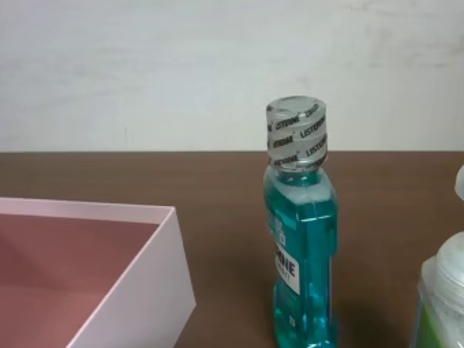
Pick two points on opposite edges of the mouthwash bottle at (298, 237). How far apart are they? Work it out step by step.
Actual size ≈ 3.6 cm
Opposite edges: (274, 239), (337, 234)
Size in pixels = sqrt((337 - 274)^2 + (239 - 234)^2) = 63 px
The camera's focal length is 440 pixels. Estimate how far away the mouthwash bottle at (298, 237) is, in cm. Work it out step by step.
Depth = focal length * actual size / size in pixels = 440 * 3.6 / 63 = 25.1 cm
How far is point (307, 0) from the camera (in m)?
0.530
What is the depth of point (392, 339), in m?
0.320
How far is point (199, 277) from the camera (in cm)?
39.4
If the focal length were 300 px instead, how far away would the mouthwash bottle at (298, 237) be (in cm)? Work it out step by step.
Depth = focal length * actual size / size in pixels = 300 * 3.6 / 63 = 17.1 cm
